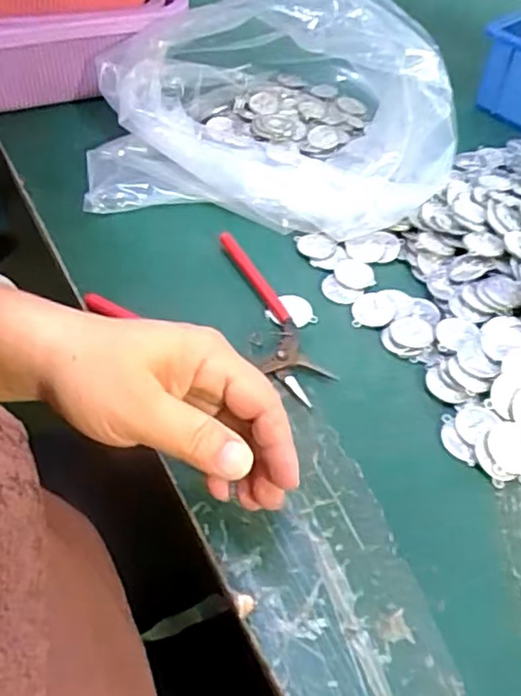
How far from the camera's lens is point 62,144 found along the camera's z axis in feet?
1.748

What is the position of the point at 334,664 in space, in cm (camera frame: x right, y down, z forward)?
(3.4, 14.3, 29.4)

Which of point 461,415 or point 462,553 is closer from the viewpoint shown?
point 462,553

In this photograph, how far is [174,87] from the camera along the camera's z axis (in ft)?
1.748

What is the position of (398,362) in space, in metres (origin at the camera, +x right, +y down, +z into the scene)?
(0.091, 0.009, 0.405)

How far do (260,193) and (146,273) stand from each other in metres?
0.109

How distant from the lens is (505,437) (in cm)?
36.3

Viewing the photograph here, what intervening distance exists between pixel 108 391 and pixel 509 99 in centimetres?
54.0

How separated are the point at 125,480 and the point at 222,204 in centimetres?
24.5

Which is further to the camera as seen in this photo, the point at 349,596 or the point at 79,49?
the point at 79,49

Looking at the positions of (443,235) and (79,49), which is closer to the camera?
(443,235)

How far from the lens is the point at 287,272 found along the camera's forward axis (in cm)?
45.4

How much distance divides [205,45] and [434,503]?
431 mm

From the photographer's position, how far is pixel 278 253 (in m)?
0.469

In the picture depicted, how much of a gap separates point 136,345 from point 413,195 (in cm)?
28.1

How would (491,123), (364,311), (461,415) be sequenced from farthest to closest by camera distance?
(491,123) > (364,311) > (461,415)

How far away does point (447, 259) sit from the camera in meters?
0.448

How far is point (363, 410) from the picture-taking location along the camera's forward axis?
1.258 ft

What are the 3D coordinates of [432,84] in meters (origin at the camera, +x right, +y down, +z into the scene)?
(0.136, -0.207, 0.466)

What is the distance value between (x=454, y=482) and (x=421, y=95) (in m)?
0.297

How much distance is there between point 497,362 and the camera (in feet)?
1.272

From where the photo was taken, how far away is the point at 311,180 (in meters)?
0.479

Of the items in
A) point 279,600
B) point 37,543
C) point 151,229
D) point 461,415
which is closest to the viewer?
point 37,543
